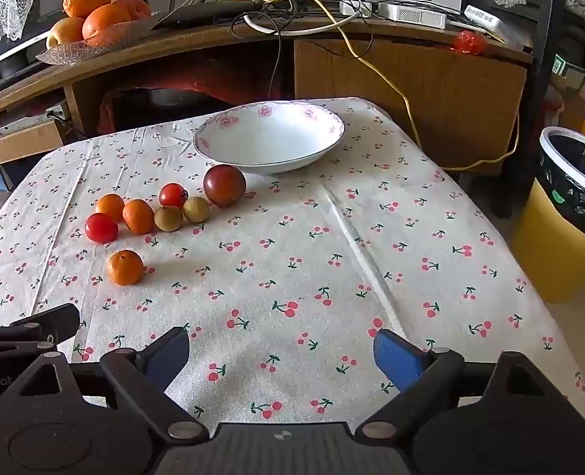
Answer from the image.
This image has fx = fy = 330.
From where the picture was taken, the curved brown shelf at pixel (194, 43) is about 42.7 cm away.
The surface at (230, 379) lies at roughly 19.2 cm from the camera.
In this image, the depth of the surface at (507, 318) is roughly 20.2 cm.
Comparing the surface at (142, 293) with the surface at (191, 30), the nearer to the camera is the surface at (142, 293).
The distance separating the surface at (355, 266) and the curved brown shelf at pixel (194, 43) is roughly 41.1 cm.
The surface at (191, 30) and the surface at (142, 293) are 43.8 cm apart.
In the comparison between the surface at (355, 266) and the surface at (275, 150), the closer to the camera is the surface at (355, 266).
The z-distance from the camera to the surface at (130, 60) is 42.6 cm.
